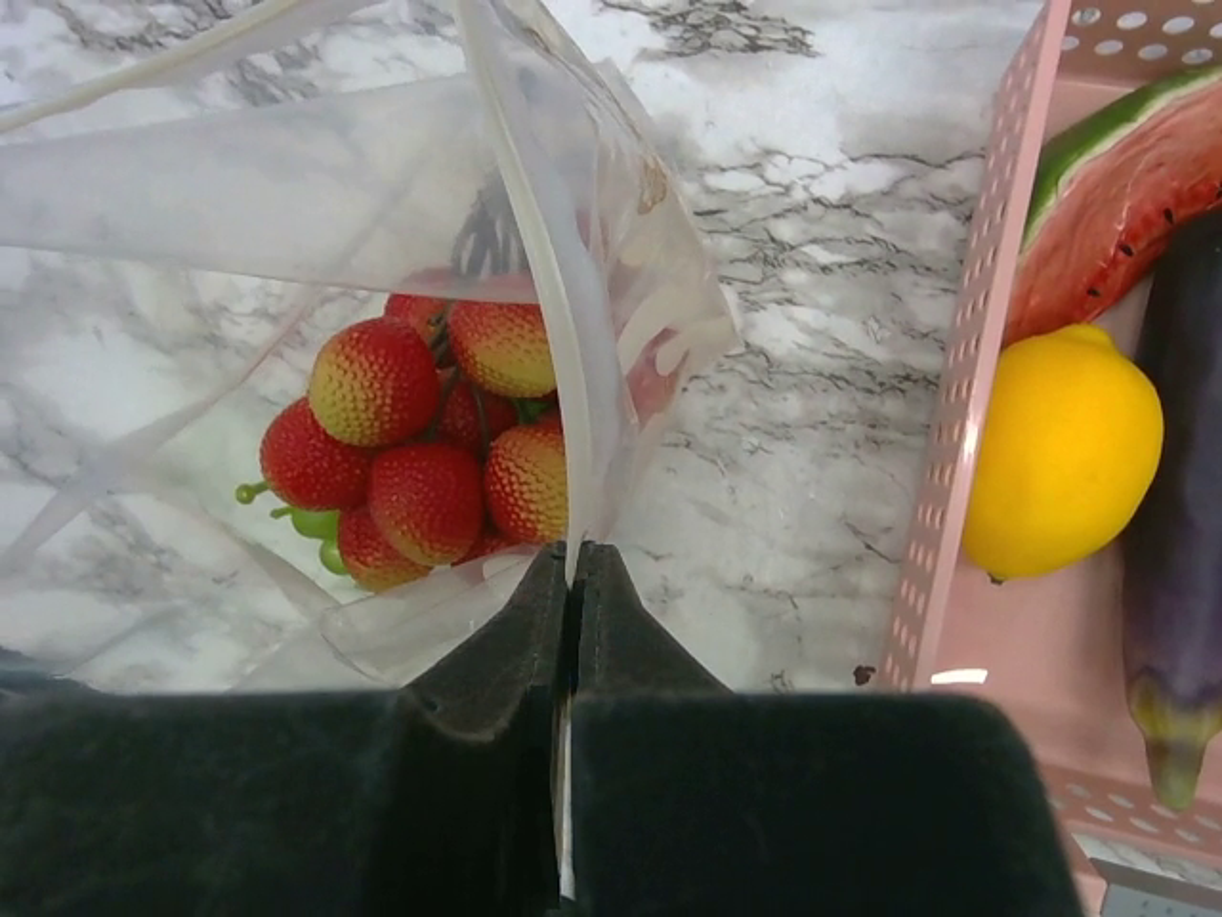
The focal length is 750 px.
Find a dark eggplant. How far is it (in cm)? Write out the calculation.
Position in the image: (1173, 535)
Edge pixels: (1171, 239), (1171, 807)
Size in pixels = 807 - 239 = 568 px
Physical size ≈ 19.9 cm
Distance = focal length * physical size / size in pixels = 750 * 19.9 / 568 = 26.3 cm
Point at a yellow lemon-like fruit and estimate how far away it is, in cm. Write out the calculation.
Position in the image: (1072, 440)
Edge pixels: (1048, 571), (1090, 326)
Size in pixels = sqrt((1090 - 1048)^2 + (571 - 326)^2) = 249 px
Physical size ≈ 8.4 cm
Distance = focal length * physical size / size in pixels = 750 * 8.4 / 249 = 25.3 cm
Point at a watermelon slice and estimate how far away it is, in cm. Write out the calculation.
Position in the image: (1135, 170)
Edge pixels: (1052, 138), (1160, 255)
Size in pixels = sqrt((1160 - 1052)^2 + (255 - 138)^2) = 159 px
Physical size ≈ 5.9 cm
Distance = focal length * physical size / size in pixels = 750 * 5.9 / 159 = 27.8 cm
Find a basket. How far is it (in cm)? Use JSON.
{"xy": [1041, 658], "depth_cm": 29.4}
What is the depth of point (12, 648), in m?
0.371
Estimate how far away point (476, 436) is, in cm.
24.3
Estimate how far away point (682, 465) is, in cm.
31.8
